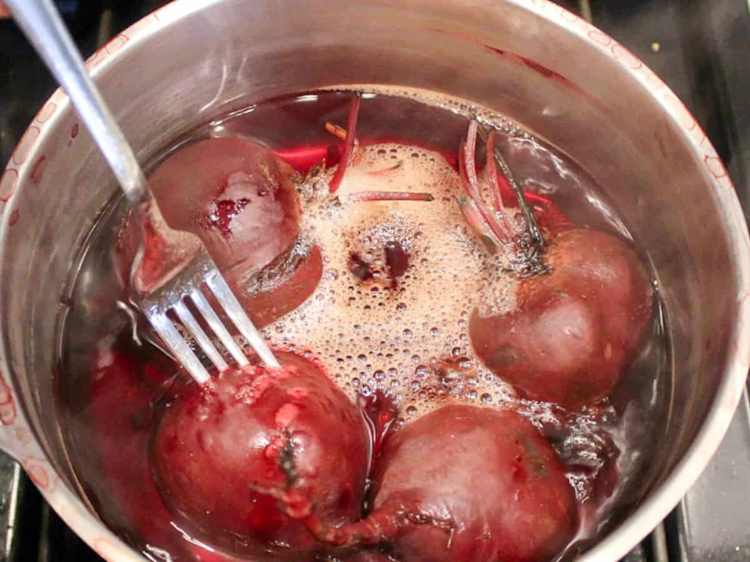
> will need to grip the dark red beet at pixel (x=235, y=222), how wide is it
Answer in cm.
about 7.5 centimeters
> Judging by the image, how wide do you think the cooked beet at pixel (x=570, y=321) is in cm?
about 6.6 centimeters
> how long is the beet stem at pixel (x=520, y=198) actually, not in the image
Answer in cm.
about 5.4 centimeters
